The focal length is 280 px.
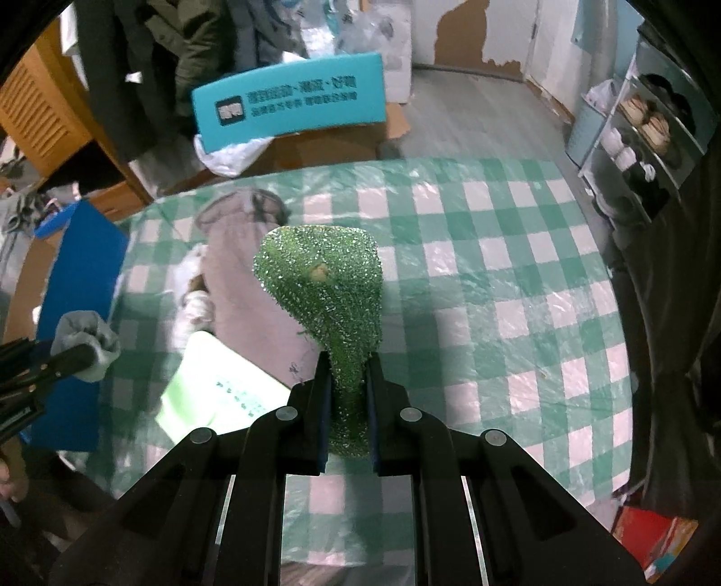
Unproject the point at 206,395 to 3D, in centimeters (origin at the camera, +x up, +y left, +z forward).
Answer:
(-9.3, 12.7, 21.2)

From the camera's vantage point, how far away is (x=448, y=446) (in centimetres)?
6.1

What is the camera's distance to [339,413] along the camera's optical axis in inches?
4.06

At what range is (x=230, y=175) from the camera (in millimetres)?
468

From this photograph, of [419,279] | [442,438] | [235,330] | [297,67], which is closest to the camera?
[442,438]

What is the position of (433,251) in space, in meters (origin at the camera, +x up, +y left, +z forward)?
(0.040, -0.084, 0.267)

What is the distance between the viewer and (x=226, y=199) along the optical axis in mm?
233

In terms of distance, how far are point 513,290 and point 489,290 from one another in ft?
0.086

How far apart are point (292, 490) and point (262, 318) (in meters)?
0.150

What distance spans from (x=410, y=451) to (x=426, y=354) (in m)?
0.176

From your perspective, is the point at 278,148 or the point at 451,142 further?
the point at 451,142

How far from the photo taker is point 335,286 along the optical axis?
0.372 ft

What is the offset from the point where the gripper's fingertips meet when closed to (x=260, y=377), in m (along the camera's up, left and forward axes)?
(-0.033, 0.072, 0.078)

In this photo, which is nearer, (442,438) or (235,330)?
(442,438)

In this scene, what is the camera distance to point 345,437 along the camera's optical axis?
103 mm

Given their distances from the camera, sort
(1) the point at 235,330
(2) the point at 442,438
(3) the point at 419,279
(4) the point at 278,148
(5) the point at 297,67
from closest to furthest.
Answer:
(2) the point at 442,438 < (1) the point at 235,330 < (3) the point at 419,279 < (5) the point at 297,67 < (4) the point at 278,148

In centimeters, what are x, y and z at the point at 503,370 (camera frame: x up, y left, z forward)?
(-7.1, -13.8, 21.4)

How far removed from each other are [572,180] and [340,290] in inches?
45.56

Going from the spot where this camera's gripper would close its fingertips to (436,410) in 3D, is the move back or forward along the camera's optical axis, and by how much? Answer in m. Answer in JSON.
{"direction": "forward", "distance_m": 0.081}

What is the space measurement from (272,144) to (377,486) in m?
0.542

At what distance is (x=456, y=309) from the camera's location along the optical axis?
24.4 centimetres

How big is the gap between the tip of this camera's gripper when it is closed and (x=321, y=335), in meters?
0.029

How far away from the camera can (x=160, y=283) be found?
0.275 m

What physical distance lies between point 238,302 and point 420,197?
8.39 inches

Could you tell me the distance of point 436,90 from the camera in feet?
3.336

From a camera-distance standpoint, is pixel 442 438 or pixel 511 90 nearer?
pixel 442 438

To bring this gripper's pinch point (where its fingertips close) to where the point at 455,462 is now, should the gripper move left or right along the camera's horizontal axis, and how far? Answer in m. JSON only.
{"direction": "right", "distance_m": 0.025}
